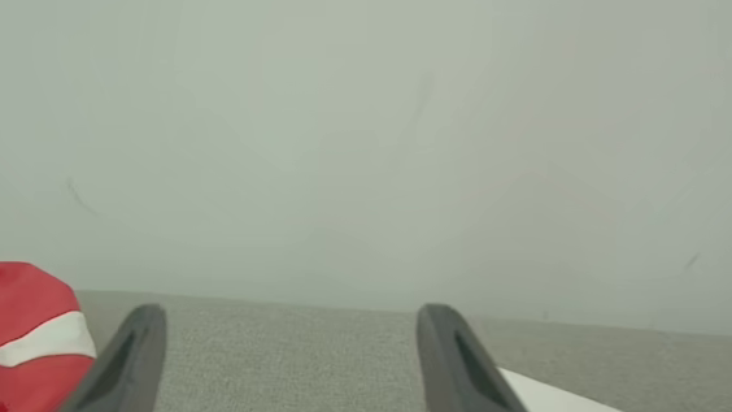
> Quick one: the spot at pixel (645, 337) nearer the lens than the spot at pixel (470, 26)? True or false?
True
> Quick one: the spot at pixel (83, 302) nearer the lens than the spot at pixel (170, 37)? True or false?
True
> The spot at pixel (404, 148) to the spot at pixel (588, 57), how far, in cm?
About 15.6 centimetres
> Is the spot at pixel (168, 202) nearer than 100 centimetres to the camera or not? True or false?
True
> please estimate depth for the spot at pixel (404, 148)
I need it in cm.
About 53.8 centimetres
